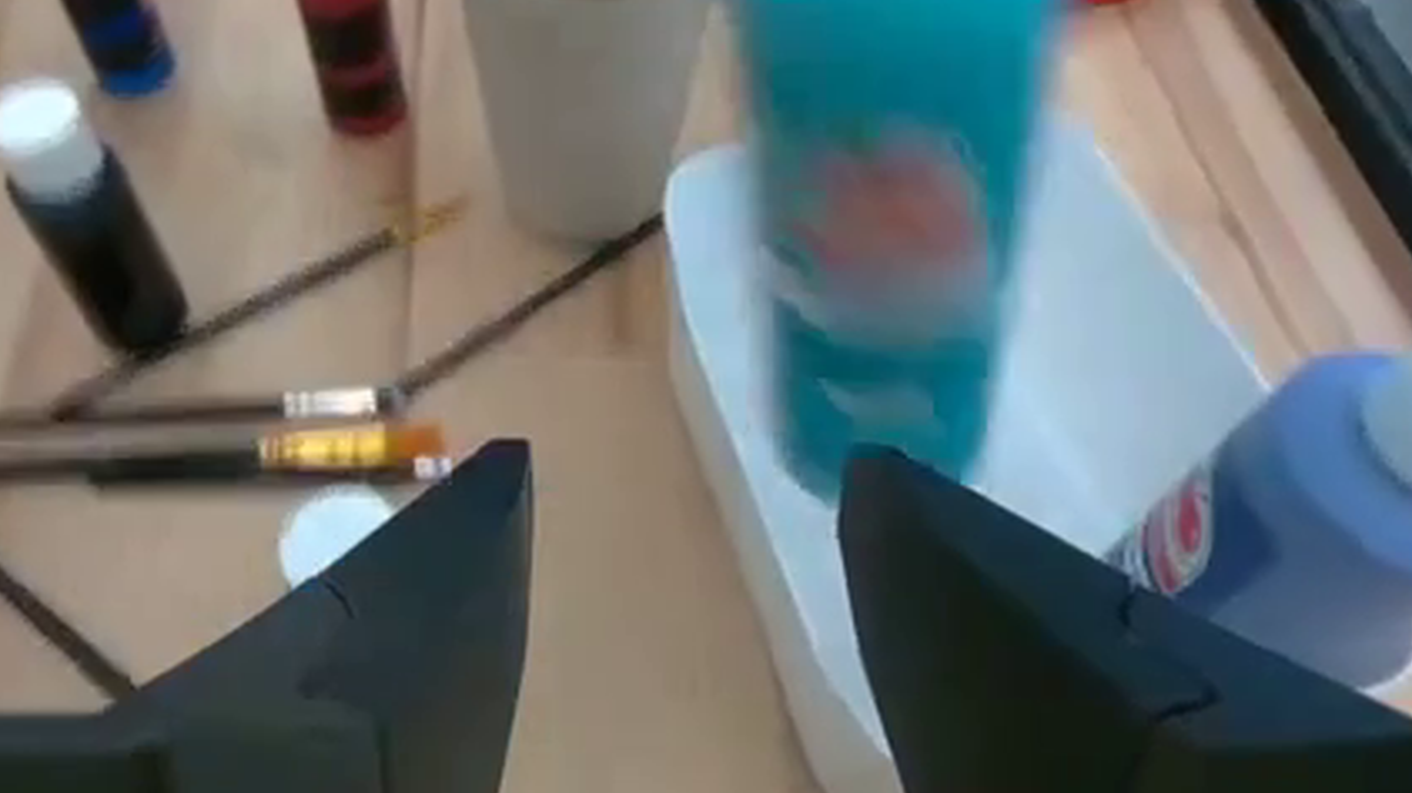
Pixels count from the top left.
Which side of the blue bottle near <1360, 506> is the black bottle near <71, 192> on in the image, left or right?
left

Relative to the photo, should the blue bottle near <1360, 506> be pushed down or up so it arrives at the black bottle near <71, 192>?
up

Moving the black bottle near <71, 192> so it sits at the blue bottle near <1360, 506>: farther from the camera, or closer to the camera?
closer

Does the black bottle near <71, 192> have a width larger than 70mm?
Nope.

